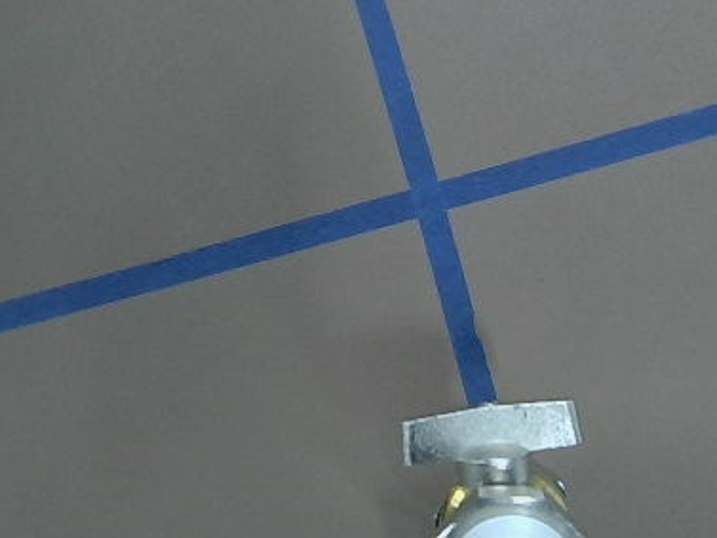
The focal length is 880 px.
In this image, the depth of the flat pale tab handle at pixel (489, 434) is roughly 23.7 centimeters.
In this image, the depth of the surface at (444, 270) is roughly 29.4 centimeters.
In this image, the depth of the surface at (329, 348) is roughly 30.0 centimeters.
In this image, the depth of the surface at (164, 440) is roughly 30.8 centimeters.
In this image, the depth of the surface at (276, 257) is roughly 30.2 centimeters.
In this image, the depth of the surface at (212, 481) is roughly 30.6 centimeters.
